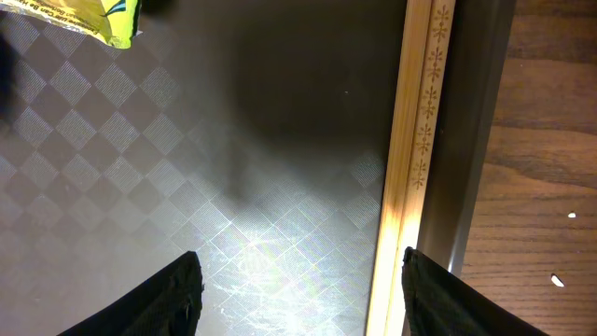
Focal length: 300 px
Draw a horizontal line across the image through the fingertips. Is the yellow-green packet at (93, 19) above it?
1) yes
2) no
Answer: 1)
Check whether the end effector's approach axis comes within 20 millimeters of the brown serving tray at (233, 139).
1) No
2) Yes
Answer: 1)
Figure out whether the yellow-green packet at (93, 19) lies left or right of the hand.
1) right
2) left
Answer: 2)
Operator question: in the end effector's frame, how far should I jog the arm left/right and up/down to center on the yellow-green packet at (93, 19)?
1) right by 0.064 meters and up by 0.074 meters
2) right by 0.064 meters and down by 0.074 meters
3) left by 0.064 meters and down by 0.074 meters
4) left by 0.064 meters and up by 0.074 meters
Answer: 4)
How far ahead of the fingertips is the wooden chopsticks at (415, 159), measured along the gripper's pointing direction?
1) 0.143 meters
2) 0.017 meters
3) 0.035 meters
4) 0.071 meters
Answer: 3)
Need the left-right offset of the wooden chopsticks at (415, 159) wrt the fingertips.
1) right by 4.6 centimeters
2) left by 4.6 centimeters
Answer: 1)
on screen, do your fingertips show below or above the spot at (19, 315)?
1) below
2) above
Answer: 2)
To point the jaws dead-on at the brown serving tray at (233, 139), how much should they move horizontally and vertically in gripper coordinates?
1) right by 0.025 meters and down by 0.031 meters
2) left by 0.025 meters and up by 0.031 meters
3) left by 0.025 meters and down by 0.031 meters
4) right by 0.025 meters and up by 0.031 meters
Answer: 2)
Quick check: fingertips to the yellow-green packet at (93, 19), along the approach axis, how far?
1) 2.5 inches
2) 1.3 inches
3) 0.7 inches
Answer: 2)
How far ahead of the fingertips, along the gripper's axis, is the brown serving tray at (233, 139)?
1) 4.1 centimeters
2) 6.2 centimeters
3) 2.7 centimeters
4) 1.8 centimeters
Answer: 1)
